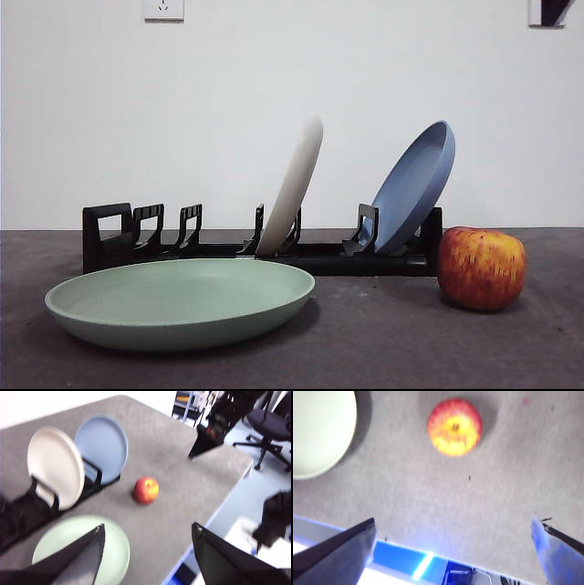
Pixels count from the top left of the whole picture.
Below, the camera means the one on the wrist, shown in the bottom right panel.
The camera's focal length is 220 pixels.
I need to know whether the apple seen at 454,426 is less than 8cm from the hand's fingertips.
No
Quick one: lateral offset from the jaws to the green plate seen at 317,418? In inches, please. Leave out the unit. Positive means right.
-8.6
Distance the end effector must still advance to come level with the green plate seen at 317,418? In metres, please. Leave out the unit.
0.256
